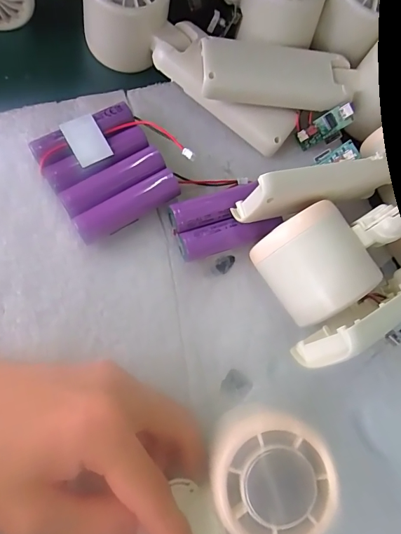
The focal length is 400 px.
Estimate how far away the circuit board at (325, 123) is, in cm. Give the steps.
Edge pixels: (299, 145), (353, 110)
Real span ≈ 4.4 cm
Span in the image = √((353 − 299)² + (145 − 110)²) = 64 px
Distance = focal length × real span ÷ span in the image = 400 × 4.4 ÷ 64 = 27.5 cm
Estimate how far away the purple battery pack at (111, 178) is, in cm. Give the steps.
Edge pixels: (72, 119), (132, 223)
Real span ≈ 7.3 cm
Span in the image = √((132 − 72)² + (223 − 119)²) = 120 px
Distance = focal length × real span ÷ span in the image = 400 × 7.3 ÷ 120 = 24.3 cm
